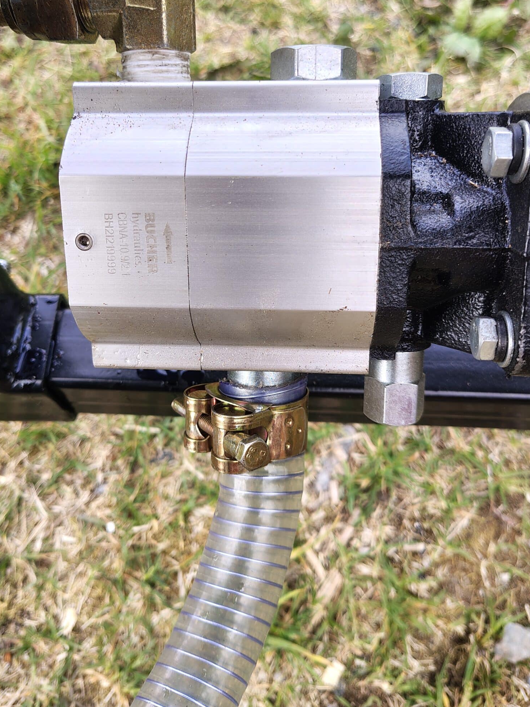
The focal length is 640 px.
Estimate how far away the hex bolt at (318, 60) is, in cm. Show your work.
Edge pixels: (270, 62), (357, 62)
Real size ≈ 2.7 cm
Apparent size = 357 - 270 = 87 px
Depth = focal length * real size / apparent size = 640 * 2.7 / 87 = 19.9 cm
